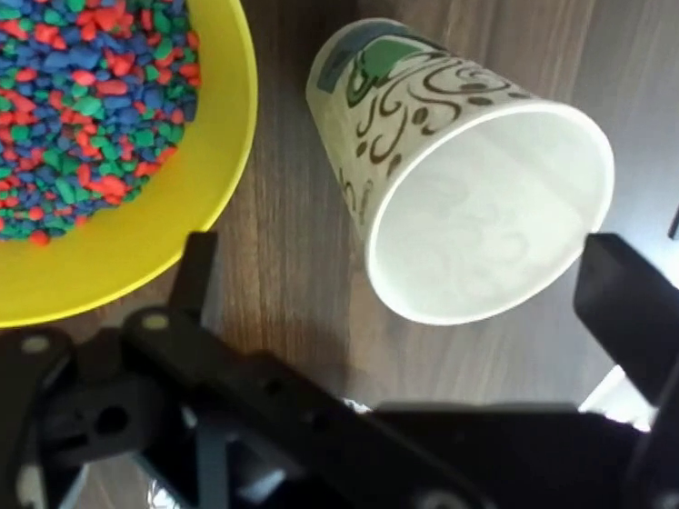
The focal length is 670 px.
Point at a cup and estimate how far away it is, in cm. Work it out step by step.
Location: (472, 162)
Edge pixels: (381, 299), (492, 71)
Size in pixels = √((492 − 381)² + (299 − 71)²) = 254 px
Actual size ≈ 8.6 cm
Distance from the camera = focal length × actual size ÷ size in pixels = 670 × 8.6 ÷ 254 = 22.7 cm
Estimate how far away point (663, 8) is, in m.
0.342
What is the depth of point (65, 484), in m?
0.107
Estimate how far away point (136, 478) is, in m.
0.446
